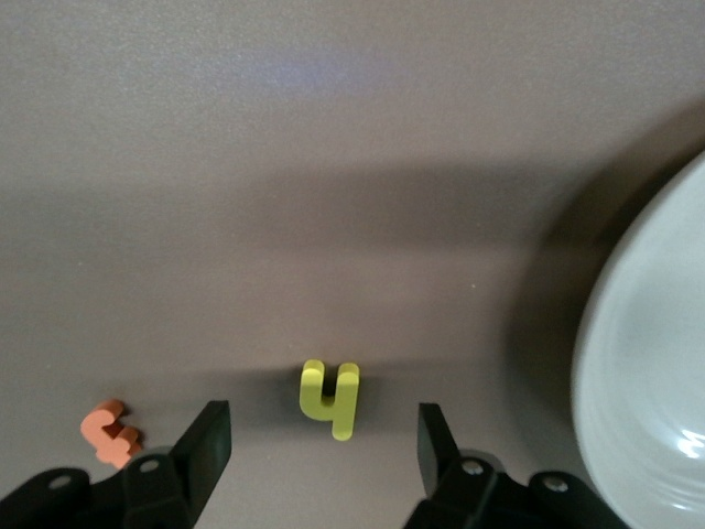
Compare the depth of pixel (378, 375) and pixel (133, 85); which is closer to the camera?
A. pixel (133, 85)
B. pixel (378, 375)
A
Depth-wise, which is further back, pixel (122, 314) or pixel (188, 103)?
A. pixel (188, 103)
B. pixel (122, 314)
B
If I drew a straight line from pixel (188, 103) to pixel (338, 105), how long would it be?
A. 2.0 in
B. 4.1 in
A
